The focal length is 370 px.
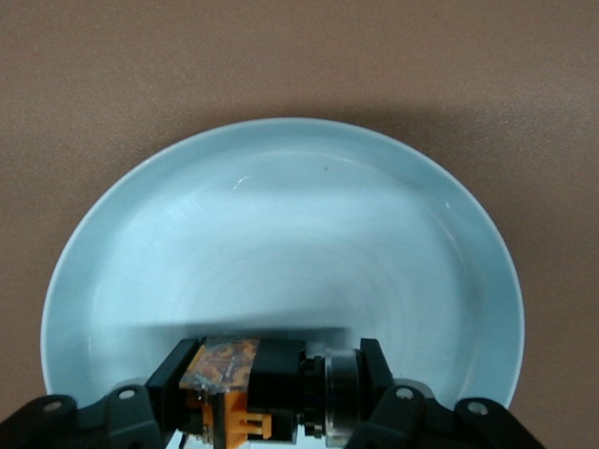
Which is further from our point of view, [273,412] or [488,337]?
[488,337]

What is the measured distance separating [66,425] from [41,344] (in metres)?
0.046

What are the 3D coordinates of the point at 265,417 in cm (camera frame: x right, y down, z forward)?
(-1.1, 6.3, 12.0)

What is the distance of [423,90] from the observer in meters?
0.142

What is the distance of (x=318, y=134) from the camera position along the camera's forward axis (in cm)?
13.0

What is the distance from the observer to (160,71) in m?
0.136

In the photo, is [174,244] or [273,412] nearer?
[273,412]

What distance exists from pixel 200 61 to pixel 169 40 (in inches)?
0.51

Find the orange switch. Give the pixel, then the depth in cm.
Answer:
(235, 416), 12.0 cm

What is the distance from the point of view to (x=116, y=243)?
0.451 ft

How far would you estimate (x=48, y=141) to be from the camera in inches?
5.46

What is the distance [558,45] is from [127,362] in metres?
0.213

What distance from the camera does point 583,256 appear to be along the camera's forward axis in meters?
0.161

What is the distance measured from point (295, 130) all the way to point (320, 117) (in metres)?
0.019

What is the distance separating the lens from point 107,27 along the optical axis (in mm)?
132

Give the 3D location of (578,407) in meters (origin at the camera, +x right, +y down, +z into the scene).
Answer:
(0.136, 0.089, 0.177)

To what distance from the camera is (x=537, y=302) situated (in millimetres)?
164
